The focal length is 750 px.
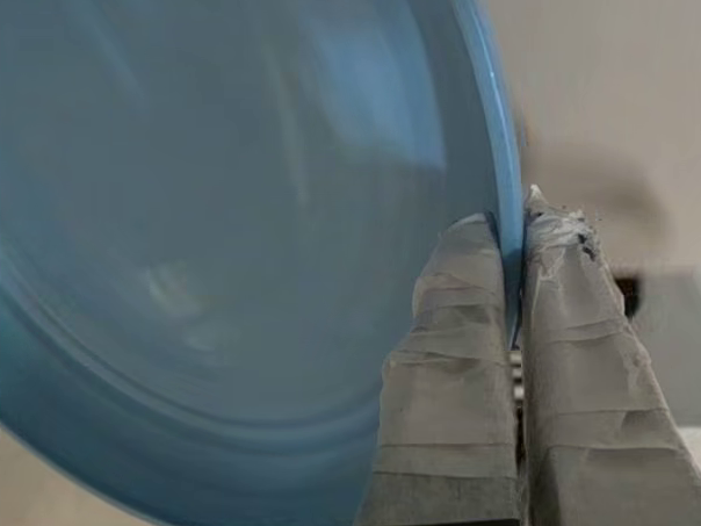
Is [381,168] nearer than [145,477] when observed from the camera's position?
Yes

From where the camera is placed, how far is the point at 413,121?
16.5 centimetres

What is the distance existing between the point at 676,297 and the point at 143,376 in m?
0.846

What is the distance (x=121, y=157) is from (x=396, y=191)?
8.9 cm

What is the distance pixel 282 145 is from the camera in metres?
0.192

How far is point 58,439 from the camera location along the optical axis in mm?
221

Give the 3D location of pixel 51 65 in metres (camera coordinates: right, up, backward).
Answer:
(-0.080, 0.054, -0.215)

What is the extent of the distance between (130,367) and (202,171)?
0.064m

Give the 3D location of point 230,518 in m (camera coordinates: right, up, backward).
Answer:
(-0.031, -0.068, -0.204)

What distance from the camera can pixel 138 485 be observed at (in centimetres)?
21.7

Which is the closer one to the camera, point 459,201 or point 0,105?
point 459,201

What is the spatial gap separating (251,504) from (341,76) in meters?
0.114

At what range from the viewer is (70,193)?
229 mm

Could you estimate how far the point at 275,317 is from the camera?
0.210m

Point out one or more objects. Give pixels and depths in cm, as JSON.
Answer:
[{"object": "plate", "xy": [109, 174], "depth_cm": 22.4}]

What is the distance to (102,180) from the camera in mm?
226

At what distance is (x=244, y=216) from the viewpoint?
0.207 m
